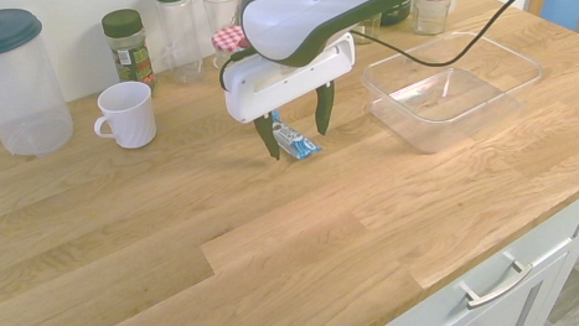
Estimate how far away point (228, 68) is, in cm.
60.5
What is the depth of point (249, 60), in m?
0.617
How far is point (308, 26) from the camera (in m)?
0.436
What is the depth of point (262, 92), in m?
0.633
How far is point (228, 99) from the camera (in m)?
0.632
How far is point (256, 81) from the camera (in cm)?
62.3
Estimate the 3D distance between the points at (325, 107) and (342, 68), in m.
0.065
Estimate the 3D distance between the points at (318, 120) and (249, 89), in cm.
17.0
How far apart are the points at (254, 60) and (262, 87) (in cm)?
3.7
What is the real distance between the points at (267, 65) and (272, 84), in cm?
3.2
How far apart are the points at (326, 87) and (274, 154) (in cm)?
12.4
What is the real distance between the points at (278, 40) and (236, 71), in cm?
16.2
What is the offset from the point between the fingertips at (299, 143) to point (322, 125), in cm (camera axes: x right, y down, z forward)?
3.6, -2.7, -0.2
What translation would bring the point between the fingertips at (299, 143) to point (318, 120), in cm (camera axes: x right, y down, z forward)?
2.9, -3.4, 0.6
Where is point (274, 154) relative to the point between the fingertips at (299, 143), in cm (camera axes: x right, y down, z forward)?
-3.8, 1.4, -3.0
